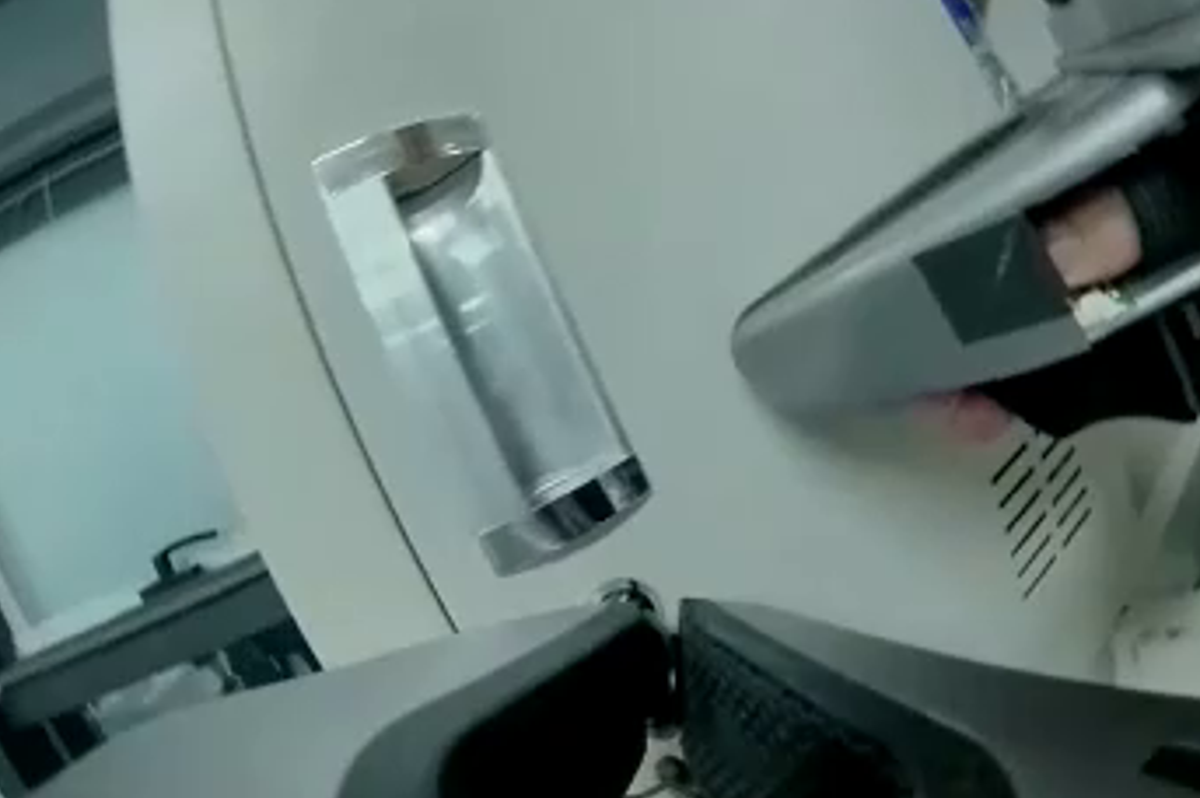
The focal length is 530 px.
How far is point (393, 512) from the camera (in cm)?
10.4
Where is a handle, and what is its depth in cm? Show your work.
Location: (491, 330)
Edge pixels: (399, 376), (558, 303)
Size in pixels = √((558 − 399)² + (376 − 303)²) = 175 px
Real size ≈ 4.0 cm
Depth = focal length × real size ÷ size in pixels = 530 × 4.0 ÷ 175 = 12.1 cm
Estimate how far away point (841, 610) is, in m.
0.145
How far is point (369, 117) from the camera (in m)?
0.113
